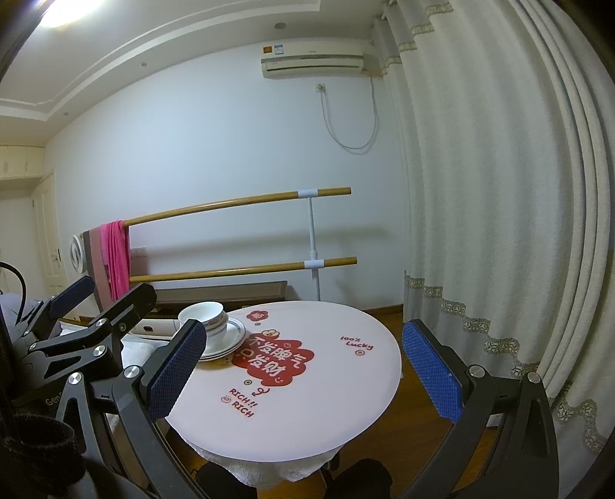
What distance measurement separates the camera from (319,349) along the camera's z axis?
53.1cm

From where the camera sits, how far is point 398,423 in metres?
0.844

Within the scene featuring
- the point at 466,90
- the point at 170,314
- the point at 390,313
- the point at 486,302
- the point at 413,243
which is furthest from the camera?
the point at 390,313

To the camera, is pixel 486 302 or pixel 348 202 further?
pixel 348 202

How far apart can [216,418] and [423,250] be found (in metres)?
1.502

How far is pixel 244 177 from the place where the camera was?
1.737 meters

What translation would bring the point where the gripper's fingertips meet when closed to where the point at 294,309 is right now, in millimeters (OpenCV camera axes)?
(-29, 148, 625)

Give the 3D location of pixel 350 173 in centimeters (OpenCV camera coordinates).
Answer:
(37.0, -62.2, 174.7)

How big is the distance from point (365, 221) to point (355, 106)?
3.158ft

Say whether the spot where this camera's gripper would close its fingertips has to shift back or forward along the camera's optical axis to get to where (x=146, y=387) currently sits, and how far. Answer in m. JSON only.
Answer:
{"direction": "back", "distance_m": 0.062}

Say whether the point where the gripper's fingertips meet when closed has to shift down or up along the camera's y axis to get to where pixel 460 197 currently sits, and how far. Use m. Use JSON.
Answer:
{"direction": "up", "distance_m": 0.309}

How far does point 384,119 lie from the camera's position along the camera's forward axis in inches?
64.90

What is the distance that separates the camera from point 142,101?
60.81 inches

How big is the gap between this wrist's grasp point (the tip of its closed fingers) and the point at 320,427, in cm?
30.2

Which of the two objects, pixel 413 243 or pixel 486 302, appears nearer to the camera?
pixel 486 302

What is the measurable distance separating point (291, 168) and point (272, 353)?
4.898ft

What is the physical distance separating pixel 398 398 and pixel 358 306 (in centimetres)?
102.8

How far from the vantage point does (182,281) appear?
6.203ft

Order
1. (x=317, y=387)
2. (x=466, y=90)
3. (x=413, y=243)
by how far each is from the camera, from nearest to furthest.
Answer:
1. (x=317, y=387)
2. (x=466, y=90)
3. (x=413, y=243)

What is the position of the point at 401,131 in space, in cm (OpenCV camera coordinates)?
(66.8, -82.4, 135.2)

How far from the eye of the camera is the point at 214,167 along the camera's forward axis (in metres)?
1.712

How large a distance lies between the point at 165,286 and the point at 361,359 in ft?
6.551

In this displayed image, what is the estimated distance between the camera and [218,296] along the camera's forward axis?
5.488 feet

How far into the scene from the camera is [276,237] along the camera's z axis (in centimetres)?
183.1

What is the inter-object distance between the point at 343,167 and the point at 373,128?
434 millimetres

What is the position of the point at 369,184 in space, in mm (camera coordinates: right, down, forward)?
(523, -545, 1764)
